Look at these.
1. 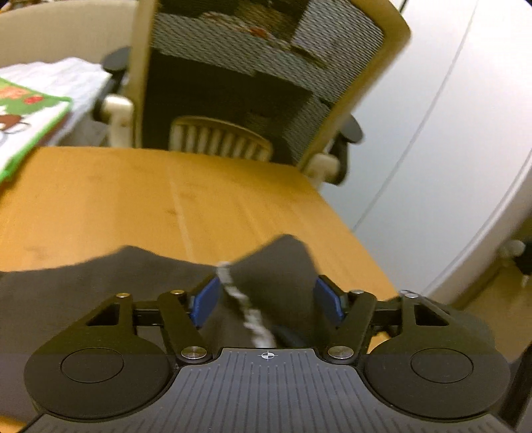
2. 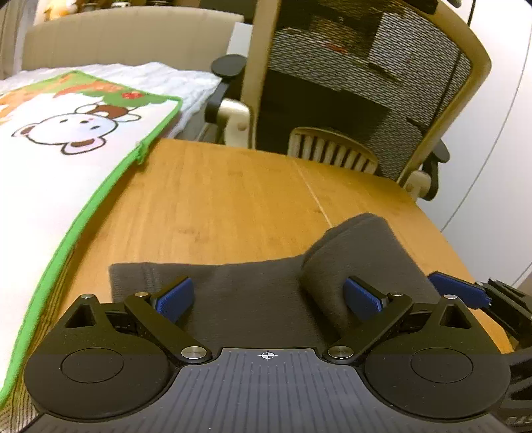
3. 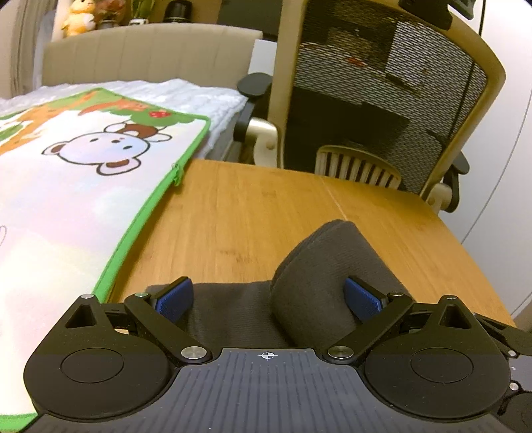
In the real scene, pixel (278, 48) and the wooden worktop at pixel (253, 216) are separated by 33.1 centimeters, point to point.
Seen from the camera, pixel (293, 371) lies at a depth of 5.4 centimeters.
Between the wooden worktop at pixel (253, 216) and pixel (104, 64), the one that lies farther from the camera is pixel (104, 64).
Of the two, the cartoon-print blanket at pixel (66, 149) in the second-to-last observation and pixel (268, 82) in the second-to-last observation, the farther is pixel (268, 82) in the second-to-last observation.
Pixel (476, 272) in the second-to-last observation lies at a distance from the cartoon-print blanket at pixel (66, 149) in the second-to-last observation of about 104.0 centimeters.
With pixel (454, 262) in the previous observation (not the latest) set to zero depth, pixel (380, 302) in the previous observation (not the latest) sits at -22.2 centimeters.
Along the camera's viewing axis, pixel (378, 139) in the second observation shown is 46.0 centimeters out.
